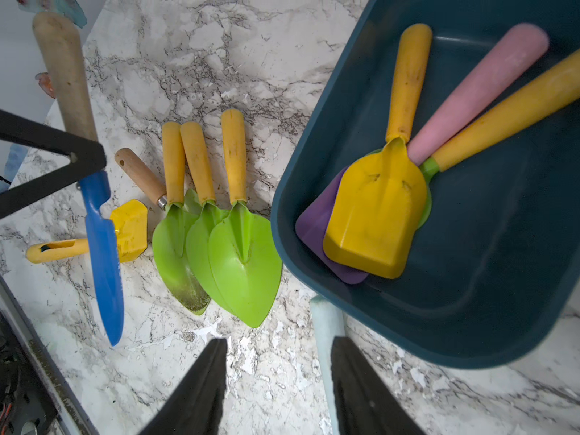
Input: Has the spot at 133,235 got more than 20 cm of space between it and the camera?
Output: Yes.
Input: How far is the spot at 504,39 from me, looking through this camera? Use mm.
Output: I'd say 170 mm.
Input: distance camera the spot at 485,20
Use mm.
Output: Maybe 203 mm.
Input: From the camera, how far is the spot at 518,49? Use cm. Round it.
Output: Roughly 16 cm.
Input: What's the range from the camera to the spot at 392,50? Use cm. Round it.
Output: Its depth is about 23 cm.
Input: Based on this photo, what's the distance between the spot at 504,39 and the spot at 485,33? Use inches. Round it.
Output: ~2 in
